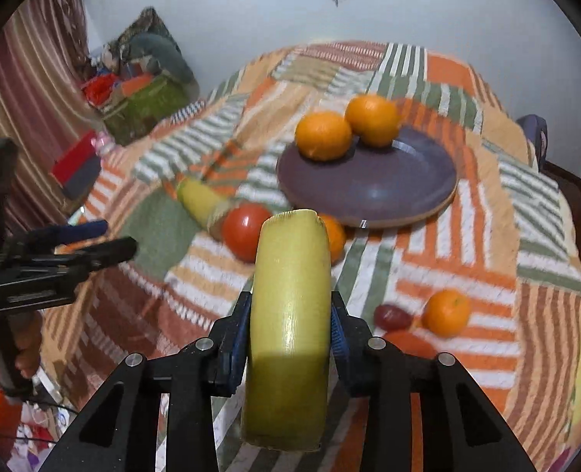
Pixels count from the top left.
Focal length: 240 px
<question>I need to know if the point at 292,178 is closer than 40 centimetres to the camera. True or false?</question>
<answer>true</answer>
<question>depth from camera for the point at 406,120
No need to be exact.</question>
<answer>approximately 29 centimetres</answer>
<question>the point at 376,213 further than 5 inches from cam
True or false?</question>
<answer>true</answer>
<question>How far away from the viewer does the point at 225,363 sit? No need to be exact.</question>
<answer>approximately 7 centimetres</answer>
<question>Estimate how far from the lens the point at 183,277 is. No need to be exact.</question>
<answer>approximately 20 centimetres</answer>
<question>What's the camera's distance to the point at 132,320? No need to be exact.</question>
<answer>approximately 17 centimetres</answer>
